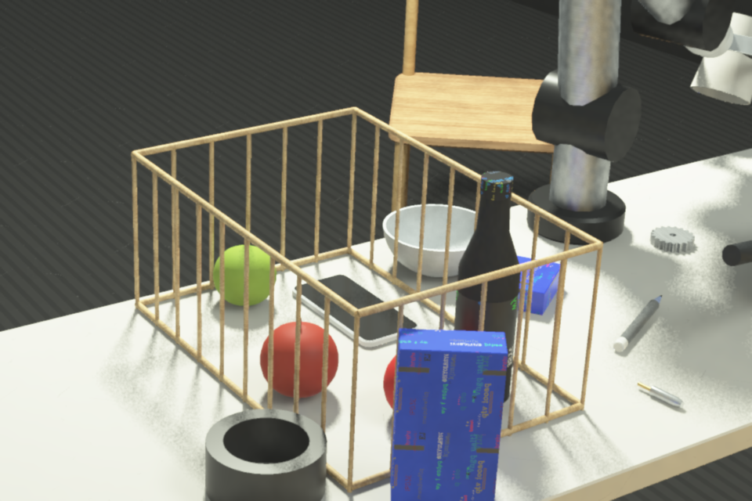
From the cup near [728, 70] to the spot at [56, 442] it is 1.14m.
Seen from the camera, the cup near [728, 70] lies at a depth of 2.19m.
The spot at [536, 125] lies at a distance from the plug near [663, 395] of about 0.44m.
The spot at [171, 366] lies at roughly 1.60m from the camera.
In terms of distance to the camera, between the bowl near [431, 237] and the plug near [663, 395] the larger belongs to the bowl.
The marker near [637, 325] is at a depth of 1.70m.
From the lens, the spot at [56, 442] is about 1.47m away.
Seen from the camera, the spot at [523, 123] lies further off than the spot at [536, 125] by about 1.71m.
